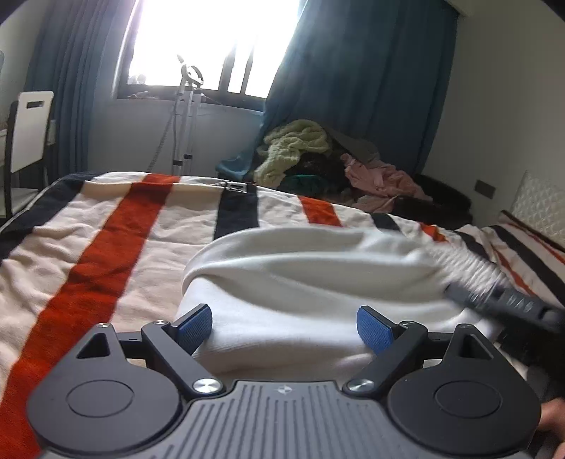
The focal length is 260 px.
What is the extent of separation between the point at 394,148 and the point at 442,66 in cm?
94.6

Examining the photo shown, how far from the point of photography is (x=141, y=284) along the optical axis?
298 mm

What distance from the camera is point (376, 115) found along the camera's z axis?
1.72 meters

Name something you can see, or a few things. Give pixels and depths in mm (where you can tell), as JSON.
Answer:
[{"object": "white garment", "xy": [303, 282]}, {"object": "striped bed cover", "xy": [106, 226], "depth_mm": 371}, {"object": "pillow", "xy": [540, 205]}, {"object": "metal stand", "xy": [187, 116]}, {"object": "white chair", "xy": [28, 133]}, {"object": "blue curtain", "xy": [352, 88], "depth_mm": 1569}]

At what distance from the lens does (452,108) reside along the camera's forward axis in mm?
1666

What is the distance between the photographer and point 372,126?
1.75m

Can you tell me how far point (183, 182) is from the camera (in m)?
0.58

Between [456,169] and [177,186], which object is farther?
[456,169]

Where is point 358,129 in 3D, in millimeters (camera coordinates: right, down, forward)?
(511, -836, 1736)

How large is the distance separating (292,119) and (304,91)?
0.682 ft

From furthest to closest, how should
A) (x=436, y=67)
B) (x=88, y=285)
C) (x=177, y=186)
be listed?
(x=436, y=67) → (x=177, y=186) → (x=88, y=285)

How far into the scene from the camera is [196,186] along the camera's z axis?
0.57 meters

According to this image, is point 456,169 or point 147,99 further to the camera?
point 456,169

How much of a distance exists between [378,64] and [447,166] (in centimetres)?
96.9

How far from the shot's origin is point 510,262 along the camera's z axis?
31.07 inches

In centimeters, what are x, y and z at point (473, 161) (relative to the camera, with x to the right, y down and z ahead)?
(138.1, -62.2, 152.4)

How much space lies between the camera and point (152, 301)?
0.28 metres

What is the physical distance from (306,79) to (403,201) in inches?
38.74
